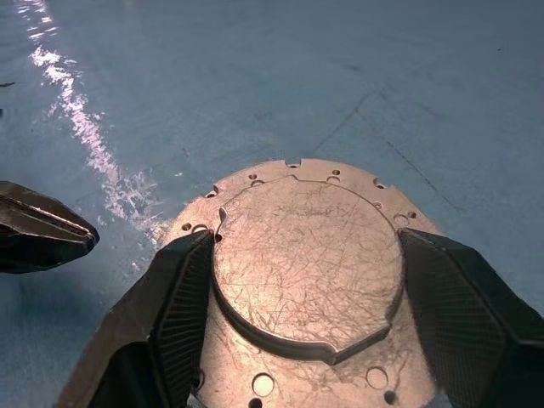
1. Compare the depth of the spot at pixel [184, 56] and the spot at pixel [472, 305]; which is closer to the camera?
The spot at pixel [472, 305].
2. As seen in the photo, which lies farther from the camera: the spot at pixel [324, 139] or the spot at pixel [318, 287]?
The spot at pixel [324, 139].
3. Looking at this photo, is the spot at pixel [74, 48] or the spot at pixel [12, 173] farther from where the picture was taken?
The spot at pixel [74, 48].
4. Depth reading at the spot at pixel [197, 263]?
3.4 in.
5. Could you tell me how far apart the spot at pixel [318, 287] and the spot at pixel [184, 56] really are?
9.7 in.
